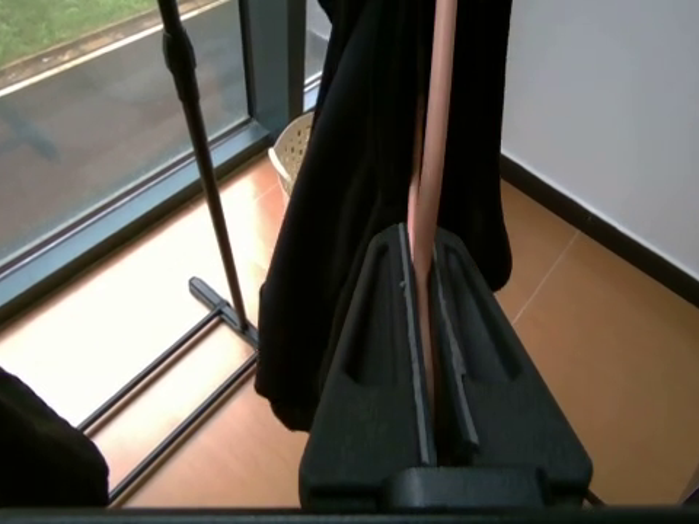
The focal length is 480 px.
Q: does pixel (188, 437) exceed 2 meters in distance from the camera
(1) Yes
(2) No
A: 2
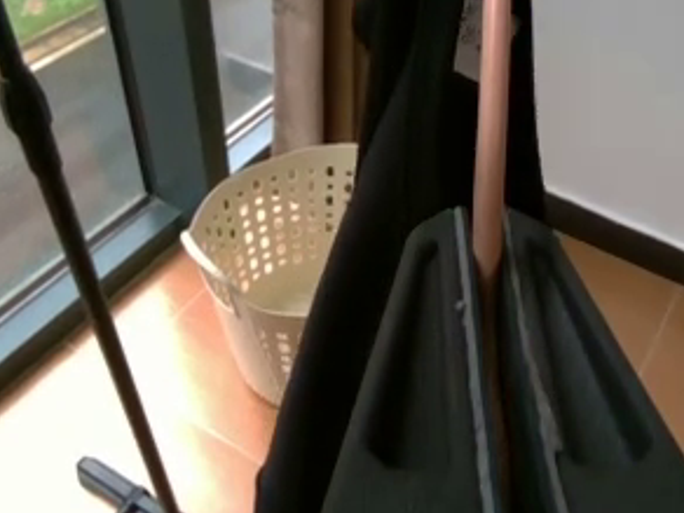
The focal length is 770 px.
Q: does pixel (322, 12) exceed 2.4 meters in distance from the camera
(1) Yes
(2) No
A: 2
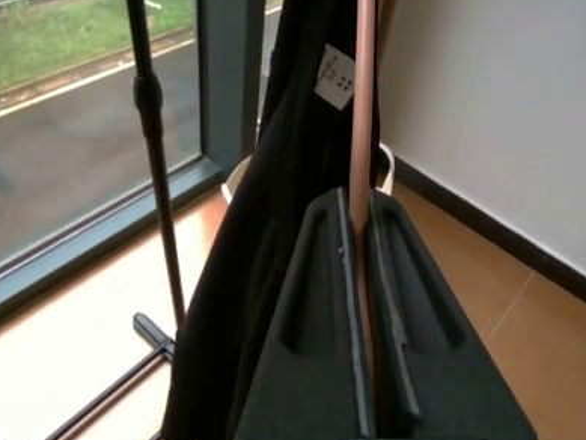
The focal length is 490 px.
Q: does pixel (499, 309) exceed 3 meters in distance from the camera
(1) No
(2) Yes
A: 1
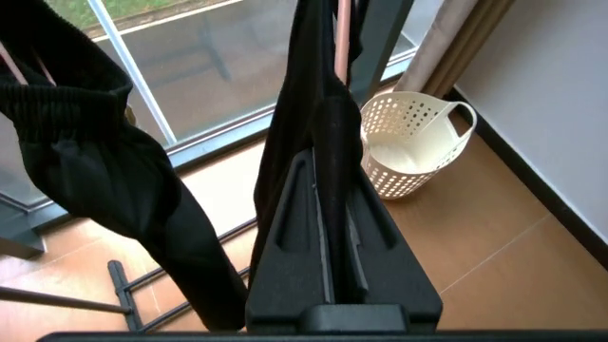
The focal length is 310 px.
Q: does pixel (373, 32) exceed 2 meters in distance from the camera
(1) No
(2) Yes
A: 1
